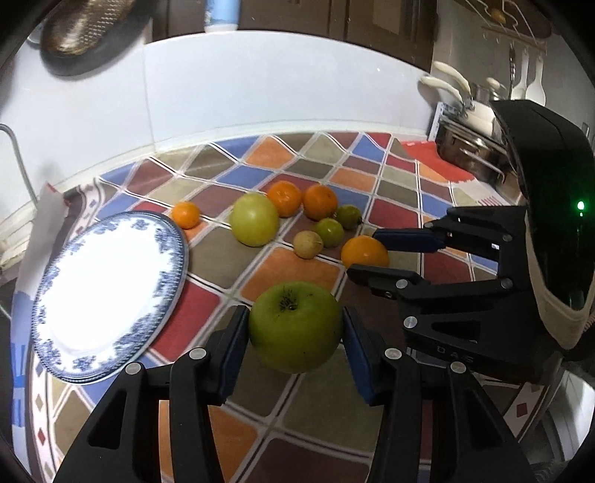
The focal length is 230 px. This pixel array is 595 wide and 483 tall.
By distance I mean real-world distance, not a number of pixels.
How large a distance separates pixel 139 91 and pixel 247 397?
433 mm

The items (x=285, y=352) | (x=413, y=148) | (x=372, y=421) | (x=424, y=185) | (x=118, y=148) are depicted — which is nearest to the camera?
(x=285, y=352)

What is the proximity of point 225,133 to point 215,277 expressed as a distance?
293mm

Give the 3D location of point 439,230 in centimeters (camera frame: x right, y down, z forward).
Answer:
(10.7, -1.6, 14.4)

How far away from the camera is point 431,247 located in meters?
0.147

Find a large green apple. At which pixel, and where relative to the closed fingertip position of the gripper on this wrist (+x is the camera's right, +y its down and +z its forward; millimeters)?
(295,327), offset (1, -2, -33)

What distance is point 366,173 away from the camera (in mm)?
377

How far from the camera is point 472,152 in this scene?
42.9cm

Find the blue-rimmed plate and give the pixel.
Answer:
[74, 334]

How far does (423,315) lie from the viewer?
0.327 ft

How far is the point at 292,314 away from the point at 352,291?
0.105 metres

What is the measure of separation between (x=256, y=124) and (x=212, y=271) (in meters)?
0.311

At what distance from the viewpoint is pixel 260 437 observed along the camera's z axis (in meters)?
0.107

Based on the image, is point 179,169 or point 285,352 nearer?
point 285,352

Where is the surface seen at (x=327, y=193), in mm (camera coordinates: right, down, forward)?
(36, -65, 245)

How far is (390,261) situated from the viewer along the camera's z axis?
223mm

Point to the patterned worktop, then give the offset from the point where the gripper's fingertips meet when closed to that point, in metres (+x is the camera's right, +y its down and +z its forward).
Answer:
(297, 267), offset (0.003, -0.021, 0.080)

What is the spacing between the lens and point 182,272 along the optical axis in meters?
0.179

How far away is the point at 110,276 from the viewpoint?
17.9 cm

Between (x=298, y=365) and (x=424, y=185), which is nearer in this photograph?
(x=298, y=365)
